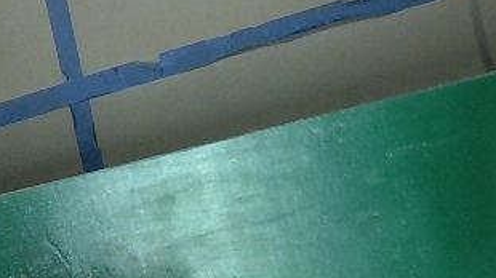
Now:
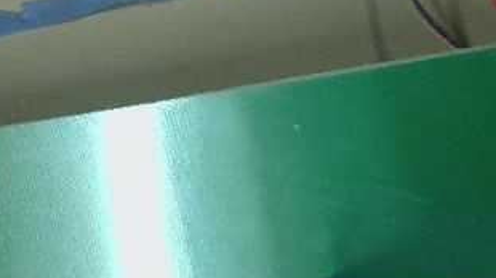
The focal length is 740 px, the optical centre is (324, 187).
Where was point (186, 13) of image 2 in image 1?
[308, 50]
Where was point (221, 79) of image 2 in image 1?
[343, 105]
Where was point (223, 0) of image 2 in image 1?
[341, 36]
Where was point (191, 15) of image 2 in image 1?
[312, 51]
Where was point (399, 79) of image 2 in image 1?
out of view
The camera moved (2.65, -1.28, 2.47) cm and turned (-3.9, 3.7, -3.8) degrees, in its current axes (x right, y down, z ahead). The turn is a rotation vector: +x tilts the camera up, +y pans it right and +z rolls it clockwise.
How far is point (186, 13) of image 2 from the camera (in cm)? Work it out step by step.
Match in image 1: (308, 50)
Lens distortion: small
With the camera's turn undone = (308, 50) rotated by (3.9, -3.7, 3.8) degrees = (270, -6)
Shift in x = 270 - 186 = 84 px
Pixels from centre = 270 - 324 = -54 px
Depth = (focal length * move right - pixels from centre * move ahead) / shift = (740 * 2.65 - (-54) * 2.47) / 84 = (1961 - (-133.38)) / 84 = 2094.38 / 84 = 24.9 cm
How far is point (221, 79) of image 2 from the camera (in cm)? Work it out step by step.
Match in image 1: (343, 105)
Lens distortion: small
With the camera's turn undone = (343, 105) rotated by (3.9, -3.7, 3.8) degrees = (302, 53)
Shift in x = 302 - 221 = 81 px
Pixels from centre = 302 - 324 = -22 px
Depth = (focal length * move right - pixels from centre * move ahead) / shift = (740 * 2.65 - (-22) * 2.47) / 81 = (1961 - (-54.34)) / 81 = 2015.34 / 81 = 24.9 cm
